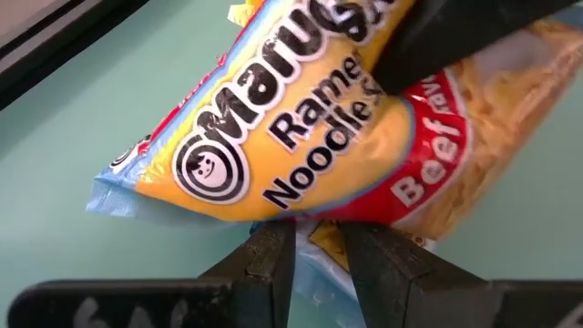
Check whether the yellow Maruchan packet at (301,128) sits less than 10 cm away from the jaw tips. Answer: yes
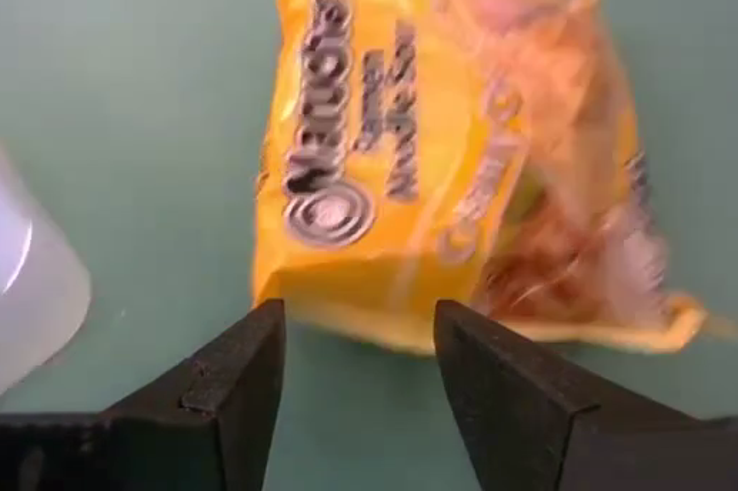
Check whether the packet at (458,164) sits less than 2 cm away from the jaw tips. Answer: no
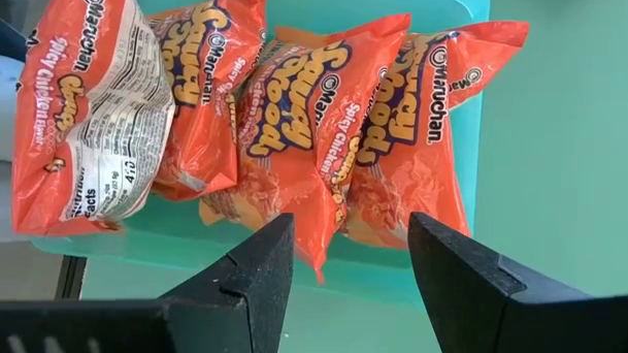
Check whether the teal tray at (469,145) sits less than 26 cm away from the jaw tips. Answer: yes
